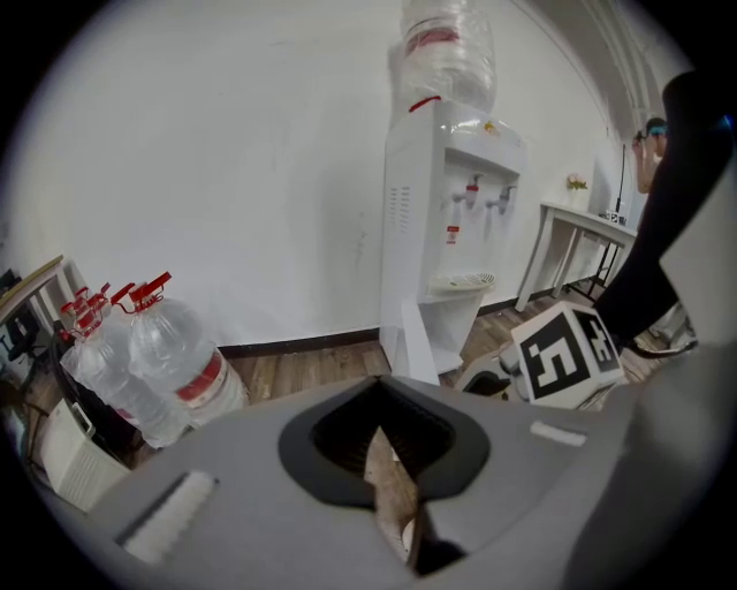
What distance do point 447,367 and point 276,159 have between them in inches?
35.74

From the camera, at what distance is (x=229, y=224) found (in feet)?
1.407

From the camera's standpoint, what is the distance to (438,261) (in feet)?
1.278

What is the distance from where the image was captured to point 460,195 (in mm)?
321

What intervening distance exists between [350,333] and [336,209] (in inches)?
19.78

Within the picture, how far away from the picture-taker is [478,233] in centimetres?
38.2

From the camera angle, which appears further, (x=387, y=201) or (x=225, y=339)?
(x=225, y=339)

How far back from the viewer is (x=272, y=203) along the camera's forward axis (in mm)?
441

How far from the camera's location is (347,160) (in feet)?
1.427

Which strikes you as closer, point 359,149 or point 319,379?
point 359,149

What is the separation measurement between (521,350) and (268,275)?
65.1 cm

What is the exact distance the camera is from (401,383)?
0.306ft

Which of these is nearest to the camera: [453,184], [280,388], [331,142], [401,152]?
[453,184]

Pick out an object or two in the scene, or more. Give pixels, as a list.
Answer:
- white table [576,225]
- white water dispenser [443,220]

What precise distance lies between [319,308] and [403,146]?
585 mm

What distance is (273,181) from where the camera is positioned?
1.351 ft

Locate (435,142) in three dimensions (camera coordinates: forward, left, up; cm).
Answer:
(23.8, -11.4, 26.7)

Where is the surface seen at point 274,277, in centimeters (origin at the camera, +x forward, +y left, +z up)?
(55.0, 33.4, 5.4)
